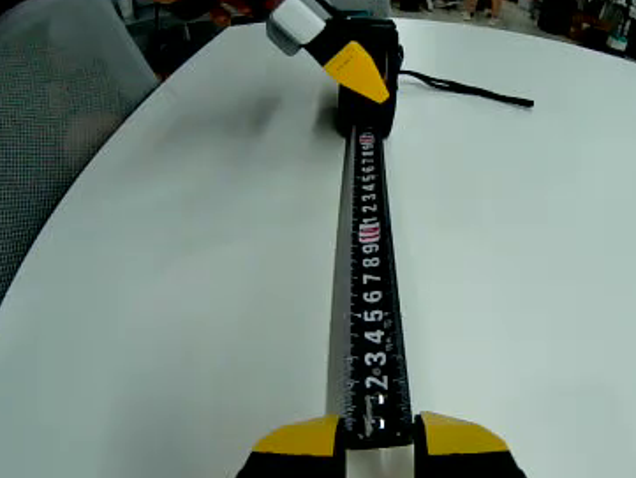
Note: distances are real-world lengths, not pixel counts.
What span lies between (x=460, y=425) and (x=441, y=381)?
0.07 meters

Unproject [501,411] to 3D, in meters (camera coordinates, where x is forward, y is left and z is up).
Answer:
(0.139, -0.079, -0.079)

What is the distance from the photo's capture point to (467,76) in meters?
0.38

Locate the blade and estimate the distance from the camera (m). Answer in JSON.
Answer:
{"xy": [374, 283], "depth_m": 0.163}

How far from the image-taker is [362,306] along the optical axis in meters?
0.15

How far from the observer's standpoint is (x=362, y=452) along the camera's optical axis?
0.14 m

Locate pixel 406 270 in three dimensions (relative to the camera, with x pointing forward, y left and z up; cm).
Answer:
(19.9, -4.8, -1.7)

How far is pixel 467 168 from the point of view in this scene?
25.9 cm

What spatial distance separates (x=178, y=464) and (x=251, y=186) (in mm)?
184

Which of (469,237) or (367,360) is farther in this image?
(469,237)

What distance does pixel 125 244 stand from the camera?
0.23 meters

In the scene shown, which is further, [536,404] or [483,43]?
[483,43]

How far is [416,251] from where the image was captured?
208mm

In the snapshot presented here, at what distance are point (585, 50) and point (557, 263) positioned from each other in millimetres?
635

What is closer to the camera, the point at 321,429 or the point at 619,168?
the point at 321,429

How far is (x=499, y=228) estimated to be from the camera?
0.706ft

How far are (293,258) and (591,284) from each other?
0.18 metres

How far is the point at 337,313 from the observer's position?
0.604 ft
